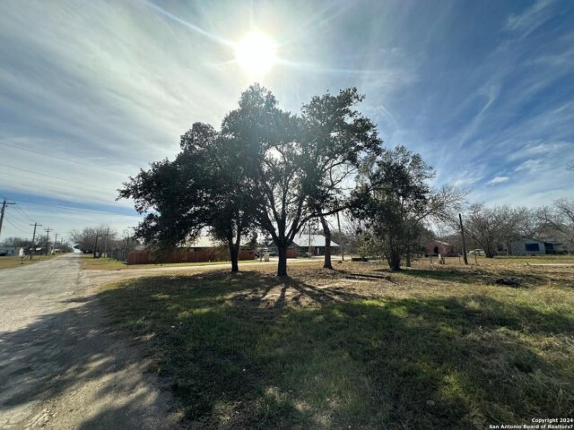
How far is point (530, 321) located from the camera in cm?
562

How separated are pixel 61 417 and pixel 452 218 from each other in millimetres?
31819

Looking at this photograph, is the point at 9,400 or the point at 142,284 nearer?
the point at 9,400

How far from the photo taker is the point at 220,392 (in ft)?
10.5

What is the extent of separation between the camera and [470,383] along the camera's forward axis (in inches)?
123

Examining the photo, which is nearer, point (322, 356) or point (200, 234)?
point (322, 356)

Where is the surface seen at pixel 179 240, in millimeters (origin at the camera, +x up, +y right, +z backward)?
(-1602, -6880, -16031)

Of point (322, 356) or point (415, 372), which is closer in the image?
point (415, 372)

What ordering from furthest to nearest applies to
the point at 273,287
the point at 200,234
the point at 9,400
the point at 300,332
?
the point at 200,234, the point at 273,287, the point at 300,332, the point at 9,400

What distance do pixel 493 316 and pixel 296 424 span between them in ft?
19.8

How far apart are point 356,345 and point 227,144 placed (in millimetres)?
12081

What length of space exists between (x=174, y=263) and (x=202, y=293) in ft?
107

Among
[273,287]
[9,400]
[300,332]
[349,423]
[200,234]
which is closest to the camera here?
[349,423]

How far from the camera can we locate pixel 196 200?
590 inches

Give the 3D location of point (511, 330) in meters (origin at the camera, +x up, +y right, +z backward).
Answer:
(-2.33, 4.52, -5.07)

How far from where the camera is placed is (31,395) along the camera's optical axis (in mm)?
3346

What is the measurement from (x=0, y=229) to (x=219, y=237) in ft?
129

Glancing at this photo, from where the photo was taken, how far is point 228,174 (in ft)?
43.3

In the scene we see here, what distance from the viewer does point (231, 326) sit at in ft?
19.3

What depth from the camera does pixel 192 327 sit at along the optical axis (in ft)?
18.9

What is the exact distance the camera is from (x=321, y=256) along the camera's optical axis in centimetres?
6234

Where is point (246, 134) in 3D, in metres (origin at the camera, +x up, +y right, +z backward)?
(4.27, -2.15, -13.39)

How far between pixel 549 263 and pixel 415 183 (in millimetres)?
21161
